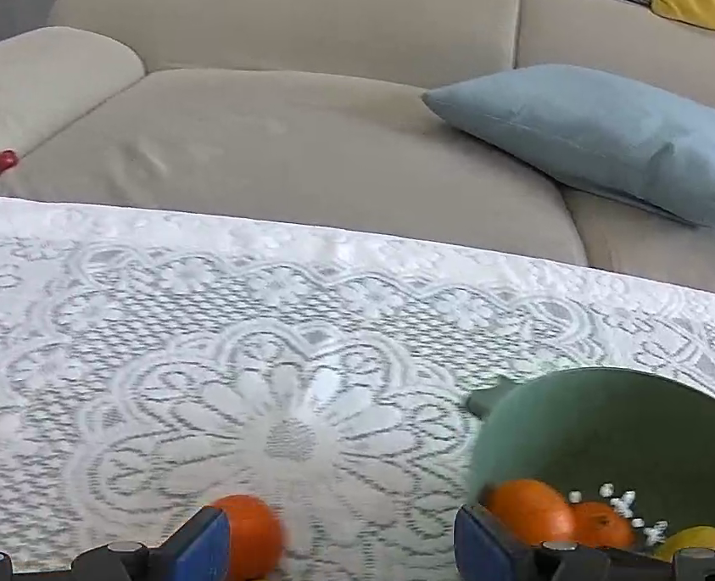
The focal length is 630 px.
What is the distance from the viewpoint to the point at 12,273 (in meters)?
0.488

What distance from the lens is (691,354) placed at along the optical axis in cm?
49.5

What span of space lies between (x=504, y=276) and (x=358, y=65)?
2.569 feet

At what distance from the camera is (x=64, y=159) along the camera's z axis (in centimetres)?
72.6

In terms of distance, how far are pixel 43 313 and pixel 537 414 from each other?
1.189ft

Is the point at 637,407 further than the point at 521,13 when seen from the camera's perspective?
No

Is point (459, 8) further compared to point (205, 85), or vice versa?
point (459, 8)

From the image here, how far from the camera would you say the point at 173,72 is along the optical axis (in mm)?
1134

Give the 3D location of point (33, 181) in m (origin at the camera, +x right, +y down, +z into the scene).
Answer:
(-0.384, -0.141, 0.682)

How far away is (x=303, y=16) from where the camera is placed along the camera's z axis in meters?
1.187

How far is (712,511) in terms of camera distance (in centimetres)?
30.3

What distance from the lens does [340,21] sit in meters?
1.188

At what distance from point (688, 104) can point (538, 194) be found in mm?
305

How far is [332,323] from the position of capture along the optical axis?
47.0 centimetres

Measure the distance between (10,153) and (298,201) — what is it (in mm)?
419

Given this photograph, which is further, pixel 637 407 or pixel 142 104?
pixel 142 104

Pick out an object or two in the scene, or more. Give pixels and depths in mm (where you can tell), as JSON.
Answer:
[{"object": "sofa", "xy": [294, 142], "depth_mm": 778}, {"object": "lace-covered tabletop", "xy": [82, 379]}]

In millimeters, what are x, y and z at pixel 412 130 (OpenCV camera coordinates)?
(76, -222, 853)
